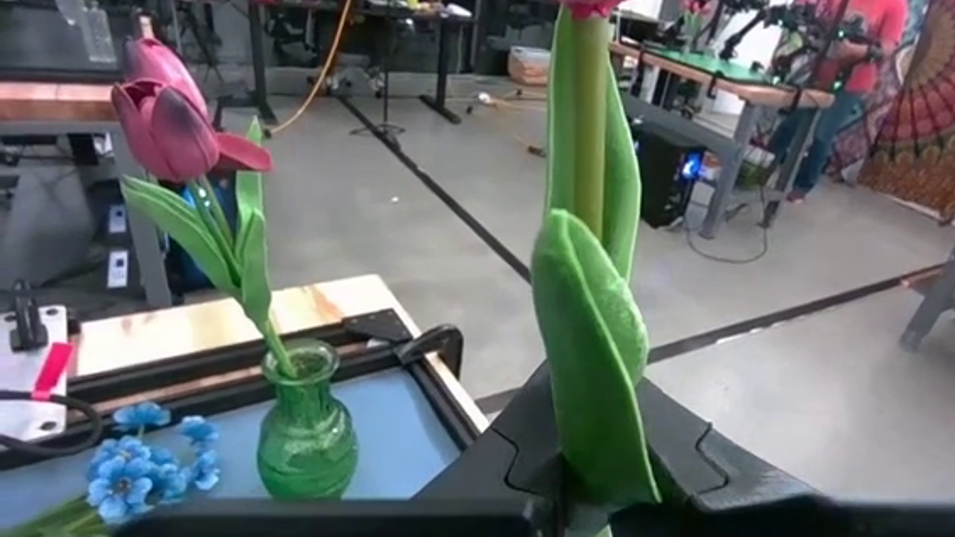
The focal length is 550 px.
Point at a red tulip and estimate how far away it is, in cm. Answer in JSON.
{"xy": [178, 146], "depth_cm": 23.2}
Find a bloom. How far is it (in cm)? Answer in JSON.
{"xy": [144, 415], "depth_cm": 43.6}
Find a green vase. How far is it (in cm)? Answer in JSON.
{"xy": [307, 451], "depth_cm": 38.5}
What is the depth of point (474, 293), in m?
2.261
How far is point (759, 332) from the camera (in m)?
2.376
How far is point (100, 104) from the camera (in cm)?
111.7
